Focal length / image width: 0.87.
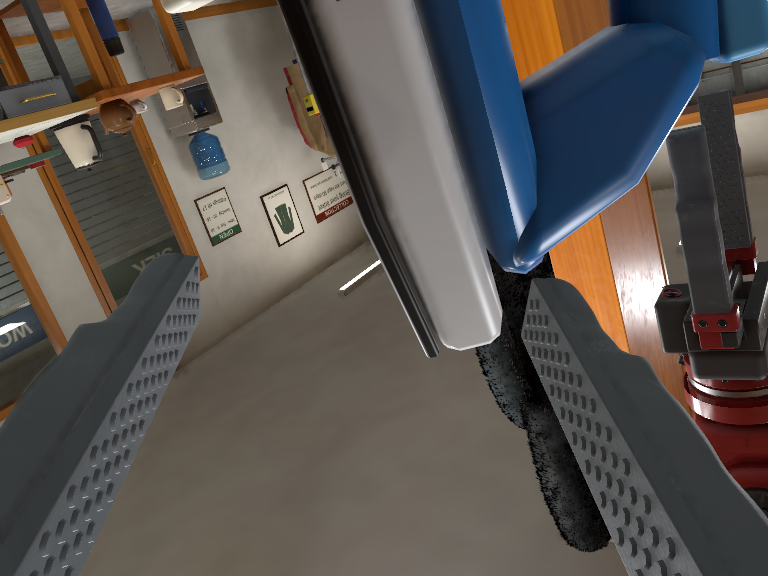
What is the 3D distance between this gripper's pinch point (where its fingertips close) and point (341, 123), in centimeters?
5.7

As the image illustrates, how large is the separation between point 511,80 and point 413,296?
0.266 ft

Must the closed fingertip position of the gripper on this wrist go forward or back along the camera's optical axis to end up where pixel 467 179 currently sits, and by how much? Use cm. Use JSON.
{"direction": "forward", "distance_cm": 5.2}

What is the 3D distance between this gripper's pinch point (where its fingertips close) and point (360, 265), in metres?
6.597

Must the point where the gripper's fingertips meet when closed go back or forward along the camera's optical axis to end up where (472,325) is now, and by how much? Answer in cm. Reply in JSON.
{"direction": "forward", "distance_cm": 8.5}

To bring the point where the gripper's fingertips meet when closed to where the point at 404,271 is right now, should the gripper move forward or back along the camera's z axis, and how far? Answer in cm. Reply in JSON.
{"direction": "forward", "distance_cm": 6.4}

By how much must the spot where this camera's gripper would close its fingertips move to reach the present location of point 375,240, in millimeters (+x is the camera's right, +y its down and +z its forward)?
(2, -17, 48)

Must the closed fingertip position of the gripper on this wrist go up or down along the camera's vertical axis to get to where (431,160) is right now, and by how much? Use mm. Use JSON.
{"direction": "up", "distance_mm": 40}

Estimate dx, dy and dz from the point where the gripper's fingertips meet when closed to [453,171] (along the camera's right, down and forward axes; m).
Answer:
(0.025, -0.037, 0.035)

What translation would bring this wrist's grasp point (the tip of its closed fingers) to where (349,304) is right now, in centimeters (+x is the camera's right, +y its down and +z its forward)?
(-28.8, 13.8, 554.7)

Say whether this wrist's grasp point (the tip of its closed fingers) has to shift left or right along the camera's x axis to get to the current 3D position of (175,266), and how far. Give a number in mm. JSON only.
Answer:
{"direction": "left", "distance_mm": 43}

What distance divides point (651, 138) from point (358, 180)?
96mm

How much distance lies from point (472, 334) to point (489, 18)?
116mm

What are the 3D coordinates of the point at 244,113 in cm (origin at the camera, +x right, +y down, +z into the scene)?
(-130.1, -162.7, 628.0)

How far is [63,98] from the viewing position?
98.23 inches

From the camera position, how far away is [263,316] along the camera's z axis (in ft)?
20.214

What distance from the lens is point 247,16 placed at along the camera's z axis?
6.391 metres

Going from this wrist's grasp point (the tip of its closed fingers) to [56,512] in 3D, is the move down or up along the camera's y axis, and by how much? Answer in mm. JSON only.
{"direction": "down", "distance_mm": 26}

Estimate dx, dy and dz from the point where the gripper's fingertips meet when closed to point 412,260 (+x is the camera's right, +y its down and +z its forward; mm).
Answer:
(14, -11, 57)

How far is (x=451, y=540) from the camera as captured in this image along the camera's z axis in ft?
8.608
